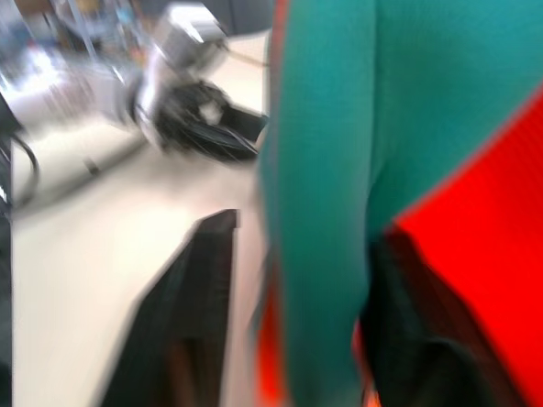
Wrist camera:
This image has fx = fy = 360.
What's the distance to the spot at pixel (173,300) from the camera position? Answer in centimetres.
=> 6.4 centimeters from the camera.
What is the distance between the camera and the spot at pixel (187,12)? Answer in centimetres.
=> Maybe 27.0 centimeters.
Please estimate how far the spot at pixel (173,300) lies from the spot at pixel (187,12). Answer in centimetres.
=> roughly 26.7 centimeters
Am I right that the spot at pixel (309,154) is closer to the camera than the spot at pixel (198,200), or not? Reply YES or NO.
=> YES.
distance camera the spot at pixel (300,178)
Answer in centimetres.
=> Looks like 6.2 centimeters.
